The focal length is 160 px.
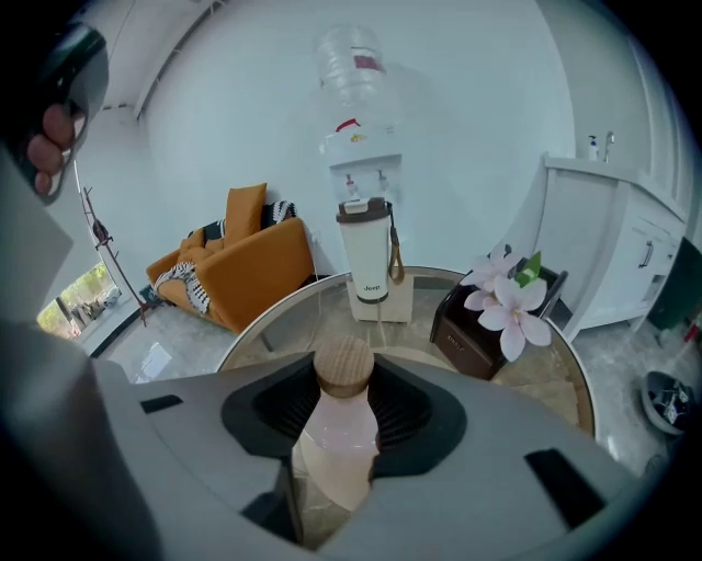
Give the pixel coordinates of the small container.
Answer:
(338, 438)

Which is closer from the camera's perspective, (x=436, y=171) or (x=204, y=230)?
(x=436, y=171)

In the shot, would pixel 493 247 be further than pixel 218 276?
Yes

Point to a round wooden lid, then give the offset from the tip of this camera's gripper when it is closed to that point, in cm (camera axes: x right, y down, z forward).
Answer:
[344,365], offset (0.3, 0.0, -1.7)

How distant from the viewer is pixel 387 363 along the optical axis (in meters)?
0.088

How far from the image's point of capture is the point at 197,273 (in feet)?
1.555

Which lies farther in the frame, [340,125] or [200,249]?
[200,249]

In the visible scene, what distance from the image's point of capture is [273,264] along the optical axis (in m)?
0.816

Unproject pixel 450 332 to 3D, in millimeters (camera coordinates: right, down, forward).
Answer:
(118, 69, 176)

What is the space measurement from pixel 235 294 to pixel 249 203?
2.078ft

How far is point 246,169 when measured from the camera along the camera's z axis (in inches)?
35.75

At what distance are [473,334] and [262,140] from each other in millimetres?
1296

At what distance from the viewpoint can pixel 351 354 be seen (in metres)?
0.094

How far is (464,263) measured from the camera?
839mm

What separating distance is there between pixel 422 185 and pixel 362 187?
378 mm

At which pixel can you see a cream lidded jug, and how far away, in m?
[365, 258], 0.266 m

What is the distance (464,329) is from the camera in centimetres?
15.9

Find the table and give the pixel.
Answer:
(263, 328)

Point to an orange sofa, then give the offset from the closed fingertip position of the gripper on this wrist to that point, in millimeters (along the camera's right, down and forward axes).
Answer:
(237, 263), offset (-474, -101, 507)

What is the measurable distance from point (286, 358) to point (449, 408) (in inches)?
3.62

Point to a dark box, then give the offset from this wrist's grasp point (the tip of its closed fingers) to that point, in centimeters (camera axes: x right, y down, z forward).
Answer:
(471, 335), offset (13.6, 1.3, 4.4)

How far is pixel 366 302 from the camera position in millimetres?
325

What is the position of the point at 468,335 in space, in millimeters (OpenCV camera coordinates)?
(127, 66, 152)
